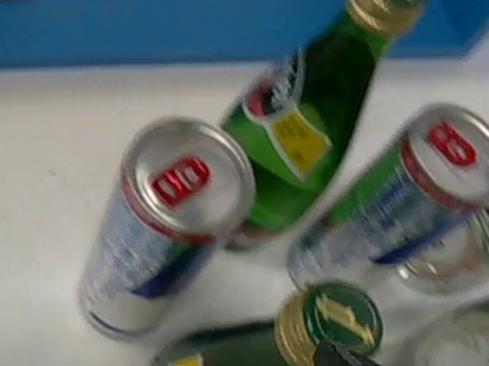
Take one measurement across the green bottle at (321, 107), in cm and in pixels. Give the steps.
Real span ≈ 4.7 cm
Endpoints: (272, 70), (354, 132)
Span in pixels = √((354 - 272)² + (132 - 70)²) = 103 px
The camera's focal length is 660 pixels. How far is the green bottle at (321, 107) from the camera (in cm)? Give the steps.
Distance from the camera = focal length · real span / span in pixels = 660 · 4.7 / 103 = 30.1 cm
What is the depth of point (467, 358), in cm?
27.1
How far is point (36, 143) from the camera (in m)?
0.398
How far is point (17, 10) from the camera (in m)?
0.421
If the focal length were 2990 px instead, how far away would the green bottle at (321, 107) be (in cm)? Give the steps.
Distance from the camera = focal length · real span / span in pixels = 2990 · 4.7 / 103 = 136.4 cm
